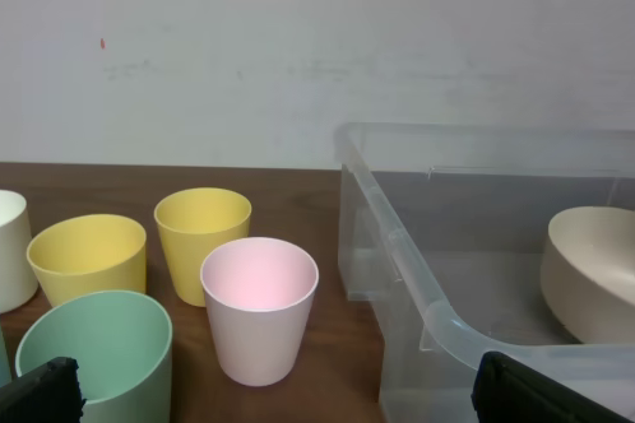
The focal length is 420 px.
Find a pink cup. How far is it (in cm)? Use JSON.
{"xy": [259, 269], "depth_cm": 30.4}
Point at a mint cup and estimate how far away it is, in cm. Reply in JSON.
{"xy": [109, 330], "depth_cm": 25.3}
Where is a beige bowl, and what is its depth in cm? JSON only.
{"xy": [607, 263], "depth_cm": 37.4}
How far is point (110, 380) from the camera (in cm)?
26.9
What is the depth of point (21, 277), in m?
0.337
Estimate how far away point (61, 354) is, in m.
0.237
